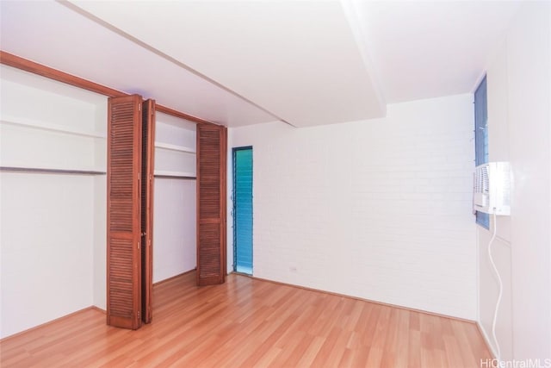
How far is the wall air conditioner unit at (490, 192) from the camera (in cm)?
177.0
